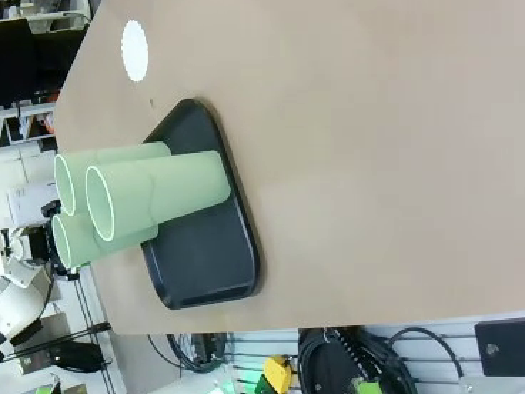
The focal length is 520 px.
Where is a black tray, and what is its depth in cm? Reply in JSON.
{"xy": [201, 257], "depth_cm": 73.3}
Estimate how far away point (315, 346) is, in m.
0.765
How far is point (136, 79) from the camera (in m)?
0.776
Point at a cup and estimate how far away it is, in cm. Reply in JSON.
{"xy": [131, 196], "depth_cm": 54.6}
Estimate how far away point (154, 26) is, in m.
0.683
